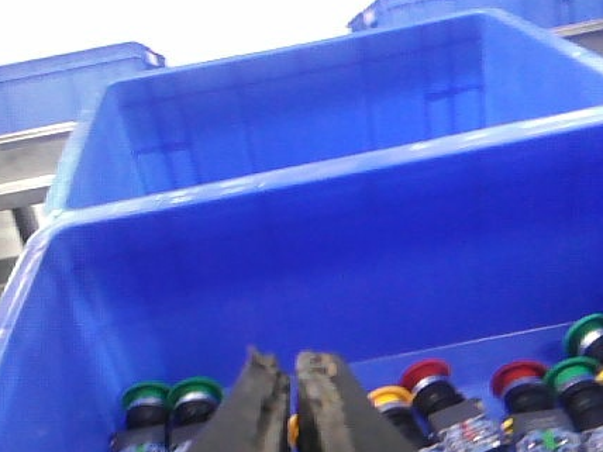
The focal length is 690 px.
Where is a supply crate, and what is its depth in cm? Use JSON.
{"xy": [395, 256], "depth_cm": 46.6}
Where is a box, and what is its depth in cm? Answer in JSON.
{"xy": [179, 127], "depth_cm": 71.8}
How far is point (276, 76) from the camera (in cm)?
70.5
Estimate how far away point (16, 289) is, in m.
0.37
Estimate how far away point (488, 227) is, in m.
0.46
